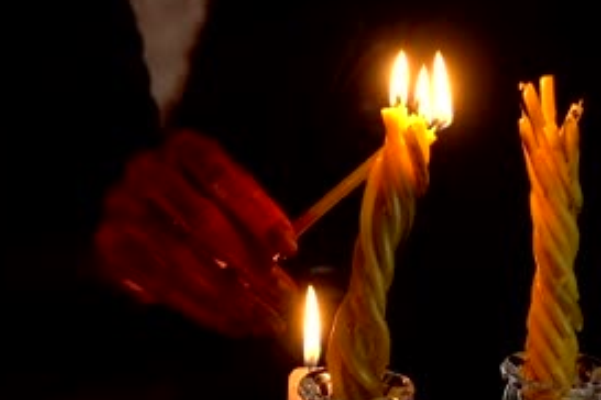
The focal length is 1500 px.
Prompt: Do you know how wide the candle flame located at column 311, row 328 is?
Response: 0.4 in.

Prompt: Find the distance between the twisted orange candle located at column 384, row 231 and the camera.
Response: 24.8 in.

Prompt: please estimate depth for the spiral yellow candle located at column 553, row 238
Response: 26.4 in.

